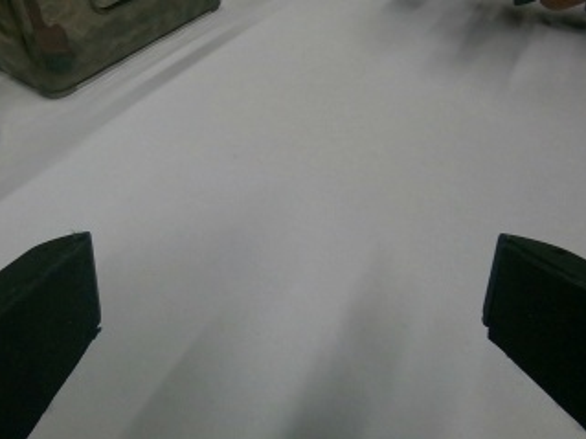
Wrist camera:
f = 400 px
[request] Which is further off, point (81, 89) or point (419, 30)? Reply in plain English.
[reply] Between point (81, 89) and point (419, 30), the object deeper in the scene is point (419, 30).
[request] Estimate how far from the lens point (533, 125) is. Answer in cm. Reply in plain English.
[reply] The distance between the camera and point (533, 125) comes out to 24.8cm.
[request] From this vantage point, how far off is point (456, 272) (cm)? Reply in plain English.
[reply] In camera coordinates, point (456, 272) has a depth of 16.7cm.
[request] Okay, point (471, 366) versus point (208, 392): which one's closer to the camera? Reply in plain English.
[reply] In the comparison between point (471, 366) and point (208, 392), the closer to the camera is point (208, 392).
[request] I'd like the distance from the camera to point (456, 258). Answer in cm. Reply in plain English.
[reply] In this image, the depth of point (456, 258) is roughly 17.2cm.
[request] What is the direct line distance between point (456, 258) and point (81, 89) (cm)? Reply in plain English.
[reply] Point (456, 258) and point (81, 89) are 19.9cm apart.
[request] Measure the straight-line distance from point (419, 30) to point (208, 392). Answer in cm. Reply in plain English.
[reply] The straight-line distance between point (419, 30) and point (208, 392) is 29.5cm.
